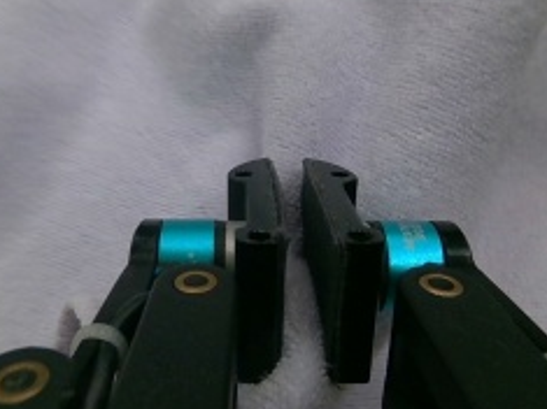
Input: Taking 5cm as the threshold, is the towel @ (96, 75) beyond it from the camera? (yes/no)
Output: yes
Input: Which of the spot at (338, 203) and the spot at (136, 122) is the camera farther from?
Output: spot at (136, 122)
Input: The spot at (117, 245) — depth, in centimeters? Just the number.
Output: 10.4
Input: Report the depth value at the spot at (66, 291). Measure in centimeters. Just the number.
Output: 9.7
